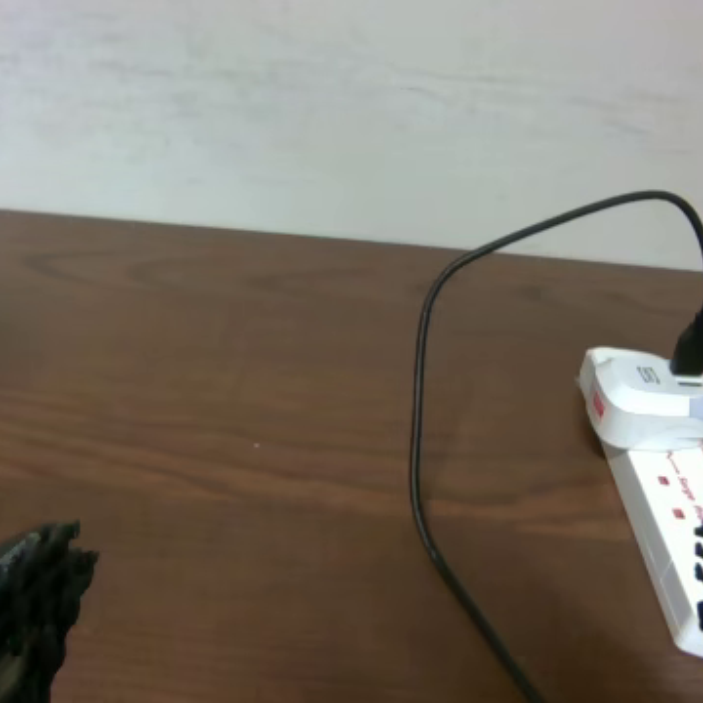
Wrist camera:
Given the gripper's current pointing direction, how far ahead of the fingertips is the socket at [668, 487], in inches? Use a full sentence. Along where the gripper points, the separation between its tips and the socket at [668, 487] is 7.0 inches.
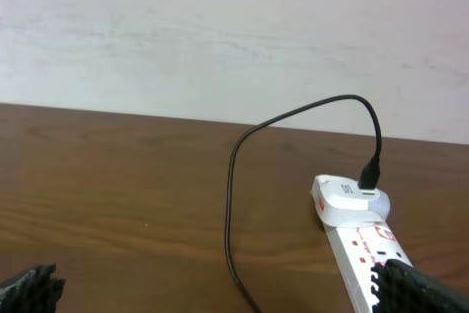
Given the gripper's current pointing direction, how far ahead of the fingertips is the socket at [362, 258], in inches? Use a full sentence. Along where the gripper points, the separation between its tips and the socket at [362, 258] is 6.5 inches.
